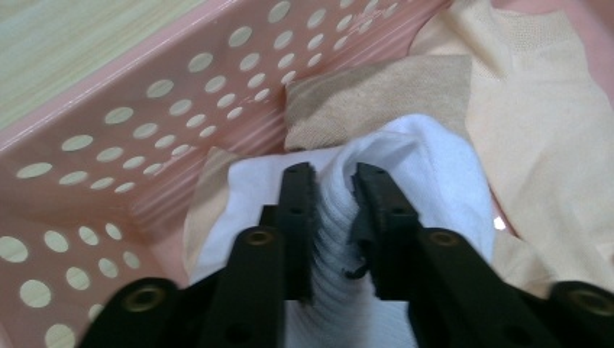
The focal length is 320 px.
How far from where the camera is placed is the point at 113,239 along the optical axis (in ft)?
0.45

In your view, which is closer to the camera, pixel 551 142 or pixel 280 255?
pixel 280 255

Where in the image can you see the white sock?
[427, 164]

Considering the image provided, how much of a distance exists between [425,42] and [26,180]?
0.18 meters

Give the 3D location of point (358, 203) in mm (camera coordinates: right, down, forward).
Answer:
(16, 9, 97)

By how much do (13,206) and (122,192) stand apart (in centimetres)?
4.5

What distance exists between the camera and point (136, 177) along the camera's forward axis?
0.14 metres

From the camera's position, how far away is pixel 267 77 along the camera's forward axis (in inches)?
5.34

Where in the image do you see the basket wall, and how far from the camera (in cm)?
[144, 137], 11.7 cm

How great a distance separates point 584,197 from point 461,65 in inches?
3.66

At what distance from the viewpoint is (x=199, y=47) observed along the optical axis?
3.70 inches

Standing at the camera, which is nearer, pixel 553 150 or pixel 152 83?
pixel 152 83

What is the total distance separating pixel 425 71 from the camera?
14.9 cm

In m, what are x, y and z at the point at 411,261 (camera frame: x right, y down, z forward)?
(0.025, 0.021, 0.074)

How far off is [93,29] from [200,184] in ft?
0.37

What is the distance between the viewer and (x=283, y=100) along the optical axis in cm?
16.1

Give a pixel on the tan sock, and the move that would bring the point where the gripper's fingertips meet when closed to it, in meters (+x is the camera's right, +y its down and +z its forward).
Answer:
(362, 99), offset (0.016, -0.042, 0.034)

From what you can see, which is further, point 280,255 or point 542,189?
point 542,189

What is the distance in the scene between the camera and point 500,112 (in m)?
0.16

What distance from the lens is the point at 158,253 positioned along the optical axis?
15.7 centimetres
